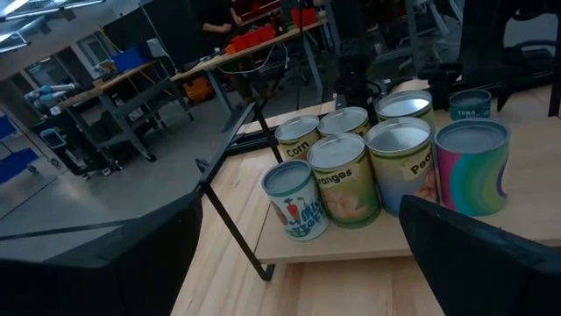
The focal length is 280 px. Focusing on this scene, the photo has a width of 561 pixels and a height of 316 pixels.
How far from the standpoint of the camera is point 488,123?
289 millimetres

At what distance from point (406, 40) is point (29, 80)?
214.42 inches

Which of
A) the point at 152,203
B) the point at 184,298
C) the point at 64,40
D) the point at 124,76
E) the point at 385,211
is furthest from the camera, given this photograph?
the point at 64,40

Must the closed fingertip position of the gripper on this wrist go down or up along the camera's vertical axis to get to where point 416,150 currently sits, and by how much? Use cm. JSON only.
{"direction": "up", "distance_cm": 2.9}

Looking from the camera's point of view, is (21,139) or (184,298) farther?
(21,139)

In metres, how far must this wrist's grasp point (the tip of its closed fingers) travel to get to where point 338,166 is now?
0.200

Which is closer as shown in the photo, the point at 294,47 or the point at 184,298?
the point at 184,298

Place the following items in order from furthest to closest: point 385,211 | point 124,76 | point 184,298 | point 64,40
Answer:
1. point 64,40
2. point 124,76
3. point 184,298
4. point 385,211

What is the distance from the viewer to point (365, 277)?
0.340 m

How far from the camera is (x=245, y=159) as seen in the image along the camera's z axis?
0.717 meters

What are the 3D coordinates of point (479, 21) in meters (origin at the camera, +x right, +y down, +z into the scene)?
(0.300, -0.212, 0.429)

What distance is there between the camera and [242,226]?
19.93 inches

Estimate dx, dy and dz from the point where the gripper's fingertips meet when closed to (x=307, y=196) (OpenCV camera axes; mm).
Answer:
(19, 22, 221)

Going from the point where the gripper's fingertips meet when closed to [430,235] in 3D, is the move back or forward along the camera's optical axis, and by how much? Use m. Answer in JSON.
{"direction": "back", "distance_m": 0.019}

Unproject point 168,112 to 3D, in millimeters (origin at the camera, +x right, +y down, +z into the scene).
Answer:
(-2085, -879, 5194)

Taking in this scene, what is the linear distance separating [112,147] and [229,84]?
177.5 centimetres

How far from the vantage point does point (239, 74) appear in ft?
11.479

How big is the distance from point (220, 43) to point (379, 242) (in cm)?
371.8

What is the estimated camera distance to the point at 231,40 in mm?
3058

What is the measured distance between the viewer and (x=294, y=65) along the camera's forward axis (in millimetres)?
3587

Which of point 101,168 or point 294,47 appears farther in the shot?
point 101,168

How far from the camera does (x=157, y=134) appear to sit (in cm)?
443.3

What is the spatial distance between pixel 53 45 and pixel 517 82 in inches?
228.77

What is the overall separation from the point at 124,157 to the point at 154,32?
180.4 centimetres

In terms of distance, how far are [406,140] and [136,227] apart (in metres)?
0.279

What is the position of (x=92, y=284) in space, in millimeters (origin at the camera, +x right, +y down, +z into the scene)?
(-34, 22, 50)

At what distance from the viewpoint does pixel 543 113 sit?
17.93 inches
